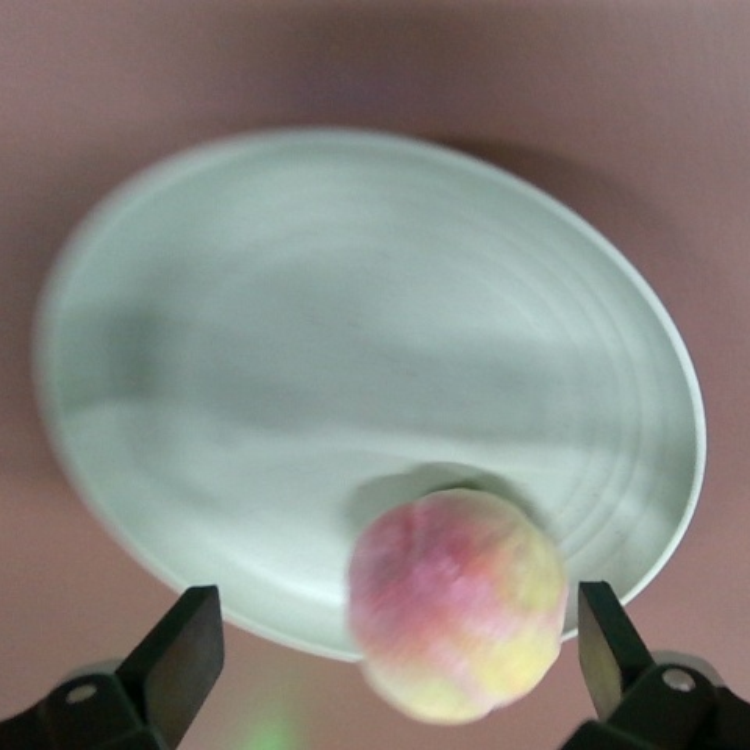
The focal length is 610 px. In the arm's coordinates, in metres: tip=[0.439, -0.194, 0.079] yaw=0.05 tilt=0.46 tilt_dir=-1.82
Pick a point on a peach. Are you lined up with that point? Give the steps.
Peach: pixel (457, 608)
Going straight down, the gripper lands at: (419, 515)
Gap right in the image ≈ 0.014 m
Gap up in the image ≈ -0.016 m
Image right, in the arm's axes = (cos(yaw), sin(yaw)) = (cos(0.05), sin(0.05)) = (0.999, 0.050)
Image up, in the arm's axes = (-sin(yaw), cos(yaw)) = (-0.050, 0.999)
Move = gap right × image right + gap up × image up = 0.014 × (0.999, 0.050) + (-0.016) × (-0.050, 0.999) = (0.015, -0.015) m
Target = tip + move = (0.439, -0.194) + (0.015, -0.015) = (0.454, -0.209) m
Distance to move = √(0.015² + (-0.015)²) = 0.021 m
Lined up (within 0.02 m)? 0.021 ≥ 0.02, so no
